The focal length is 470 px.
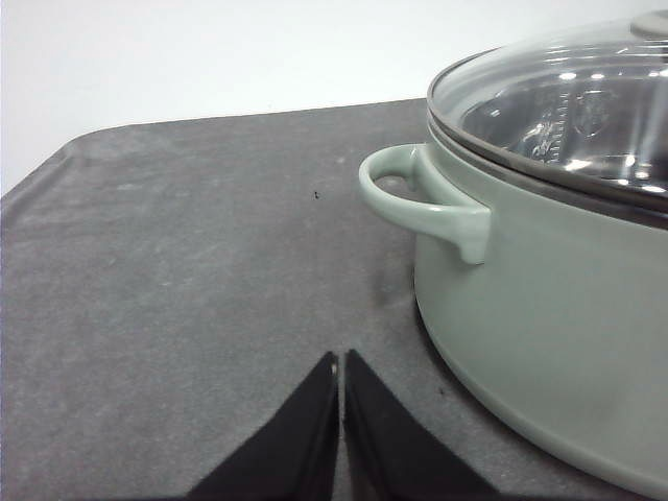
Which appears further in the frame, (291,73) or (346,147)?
(291,73)

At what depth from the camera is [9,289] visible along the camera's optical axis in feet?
1.24

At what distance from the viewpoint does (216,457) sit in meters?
0.24

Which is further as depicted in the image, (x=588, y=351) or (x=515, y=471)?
(x=515, y=471)

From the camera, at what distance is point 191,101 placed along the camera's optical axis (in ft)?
2.30

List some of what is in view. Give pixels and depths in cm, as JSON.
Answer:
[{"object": "steamer", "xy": [543, 314], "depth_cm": 17.1}, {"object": "dark grey table mat", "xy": [189, 262], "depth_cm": 39.2}]

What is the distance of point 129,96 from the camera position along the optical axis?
0.69m

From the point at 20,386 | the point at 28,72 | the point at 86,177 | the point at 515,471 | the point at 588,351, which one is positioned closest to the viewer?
the point at 588,351

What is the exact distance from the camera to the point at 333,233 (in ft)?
1.36

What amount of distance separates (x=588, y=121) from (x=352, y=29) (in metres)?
0.45

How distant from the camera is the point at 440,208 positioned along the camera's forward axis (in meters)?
0.17

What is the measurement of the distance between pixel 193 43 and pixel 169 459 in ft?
1.93

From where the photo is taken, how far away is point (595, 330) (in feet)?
0.52

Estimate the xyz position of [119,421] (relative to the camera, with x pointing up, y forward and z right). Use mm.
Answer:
(-95, 264, -126)

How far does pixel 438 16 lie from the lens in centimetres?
66.8

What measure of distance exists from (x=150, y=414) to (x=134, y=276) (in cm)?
14.9

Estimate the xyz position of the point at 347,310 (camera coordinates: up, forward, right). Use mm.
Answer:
(-42, 327, 0)

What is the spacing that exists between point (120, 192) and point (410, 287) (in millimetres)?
355
